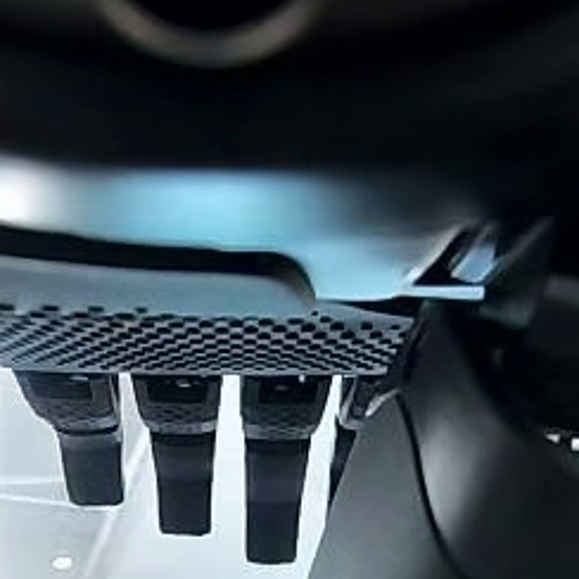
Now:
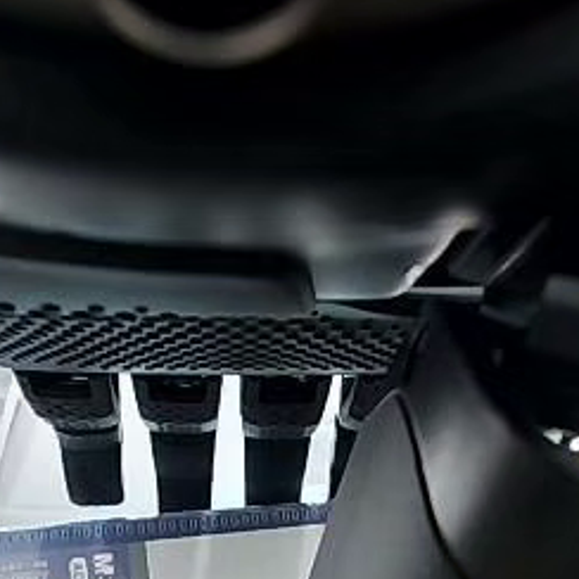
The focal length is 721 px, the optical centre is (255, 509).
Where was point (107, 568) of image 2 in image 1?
out of view
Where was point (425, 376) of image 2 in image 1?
on the gripper
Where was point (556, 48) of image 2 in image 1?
on the gripper
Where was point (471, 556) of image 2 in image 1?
on the gripper
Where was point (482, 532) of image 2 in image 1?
on the gripper
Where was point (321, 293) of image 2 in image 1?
on the gripper
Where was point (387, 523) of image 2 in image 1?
on the gripper
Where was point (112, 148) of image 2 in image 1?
on the gripper
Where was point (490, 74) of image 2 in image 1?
on the gripper
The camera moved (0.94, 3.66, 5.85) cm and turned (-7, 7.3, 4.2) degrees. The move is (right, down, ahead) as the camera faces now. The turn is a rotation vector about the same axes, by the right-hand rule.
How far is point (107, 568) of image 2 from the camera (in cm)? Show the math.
Same point in image 1: out of view, so can't triangulate
Depth by eye ≈ 14.0 cm
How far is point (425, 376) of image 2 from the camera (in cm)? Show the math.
Same point in image 1: it moves with the camera, so can't triangulate
Depth by eye ≈ 6.0 cm
